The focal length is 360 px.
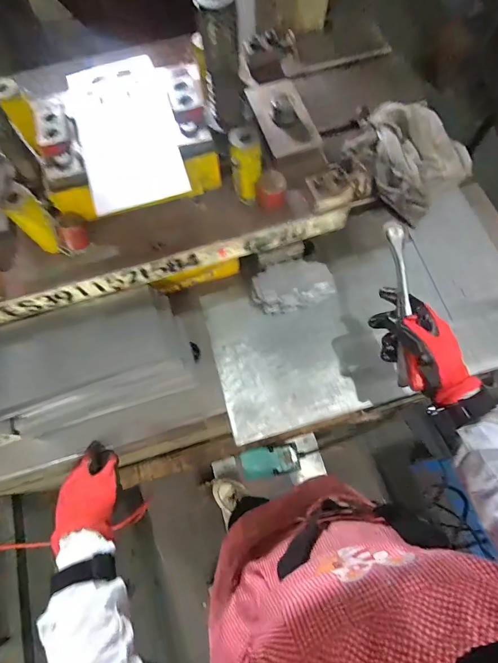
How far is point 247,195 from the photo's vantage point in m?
0.540

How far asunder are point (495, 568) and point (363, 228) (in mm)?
566

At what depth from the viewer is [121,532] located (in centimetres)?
142.4

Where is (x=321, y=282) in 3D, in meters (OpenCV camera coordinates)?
(0.119, -0.080, 0.588)

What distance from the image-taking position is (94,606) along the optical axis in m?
0.352

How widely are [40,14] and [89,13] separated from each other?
23.2 cm

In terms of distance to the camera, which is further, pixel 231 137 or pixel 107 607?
pixel 231 137

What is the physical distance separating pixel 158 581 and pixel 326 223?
4.688ft

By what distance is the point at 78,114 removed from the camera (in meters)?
0.501

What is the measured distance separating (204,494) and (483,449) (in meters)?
1.127

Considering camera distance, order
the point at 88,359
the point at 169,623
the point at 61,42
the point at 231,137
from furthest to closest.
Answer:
the point at 61,42, the point at 169,623, the point at 88,359, the point at 231,137

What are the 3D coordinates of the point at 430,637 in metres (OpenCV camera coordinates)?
(0.101, 0.170, 0.200)

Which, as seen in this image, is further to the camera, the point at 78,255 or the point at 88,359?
the point at 88,359

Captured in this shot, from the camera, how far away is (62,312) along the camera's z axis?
567 mm

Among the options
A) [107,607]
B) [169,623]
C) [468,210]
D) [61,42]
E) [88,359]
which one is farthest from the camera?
[61,42]

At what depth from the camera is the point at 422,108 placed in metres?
0.688

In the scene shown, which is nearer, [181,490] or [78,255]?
[78,255]

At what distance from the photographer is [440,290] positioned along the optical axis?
635mm

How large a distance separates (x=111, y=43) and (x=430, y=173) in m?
2.003

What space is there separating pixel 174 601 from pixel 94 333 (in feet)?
3.917

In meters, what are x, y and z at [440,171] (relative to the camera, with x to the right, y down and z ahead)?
(0.371, -0.310, 0.698)

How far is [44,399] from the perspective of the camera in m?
0.546

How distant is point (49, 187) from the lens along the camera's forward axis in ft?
1.599
